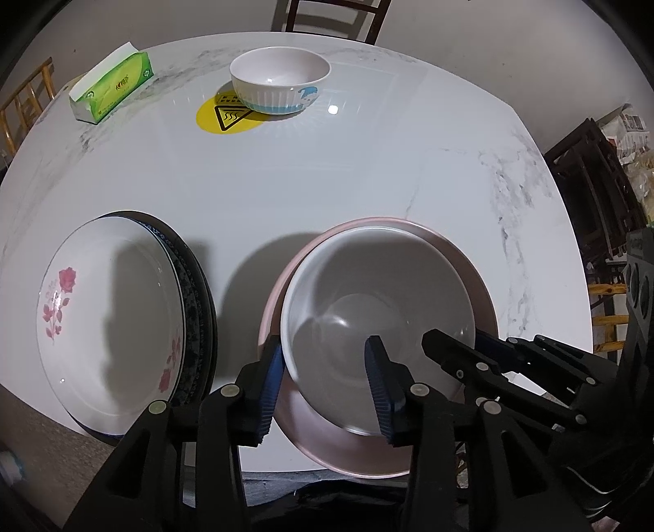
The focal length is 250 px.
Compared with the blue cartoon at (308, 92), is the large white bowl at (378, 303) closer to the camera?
yes
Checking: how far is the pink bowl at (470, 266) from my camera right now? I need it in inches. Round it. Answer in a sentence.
Looking through the camera, the pink bowl at (470, 266) is about 6 in away.
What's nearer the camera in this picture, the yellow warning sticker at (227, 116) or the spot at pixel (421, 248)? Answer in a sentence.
Between the yellow warning sticker at (227, 116) and the spot at pixel (421, 248), the one that comes first in depth is the spot at pixel (421, 248).
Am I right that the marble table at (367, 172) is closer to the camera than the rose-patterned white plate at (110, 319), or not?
no
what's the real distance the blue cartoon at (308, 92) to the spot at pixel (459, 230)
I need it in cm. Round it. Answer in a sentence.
The distance of the blue cartoon at (308, 92) from the spot at pixel (459, 230) is about 22 cm.
